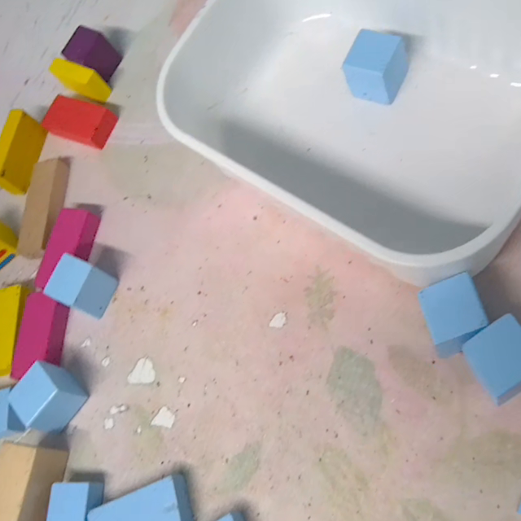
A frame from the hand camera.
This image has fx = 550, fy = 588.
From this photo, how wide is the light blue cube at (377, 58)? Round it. about 4 cm
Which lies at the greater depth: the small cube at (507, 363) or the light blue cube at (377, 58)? the light blue cube
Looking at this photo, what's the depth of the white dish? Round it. about 35 cm
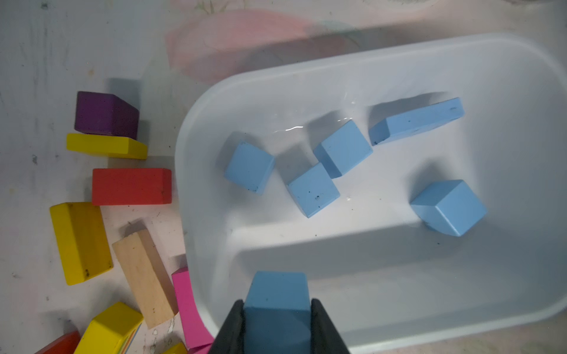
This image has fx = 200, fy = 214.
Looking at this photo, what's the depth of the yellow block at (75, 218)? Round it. about 16 cm
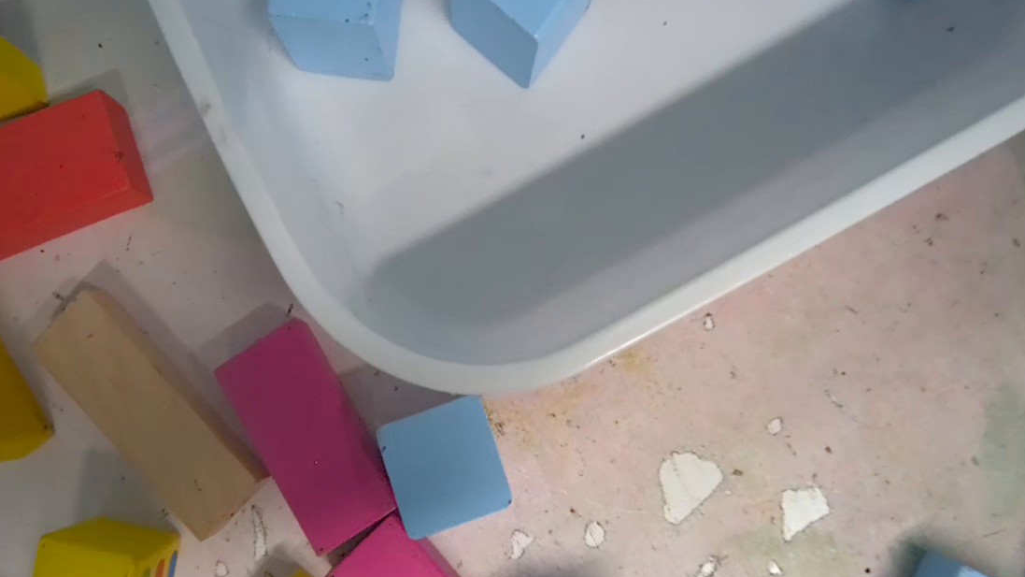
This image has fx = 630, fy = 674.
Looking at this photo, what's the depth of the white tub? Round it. about 19 cm
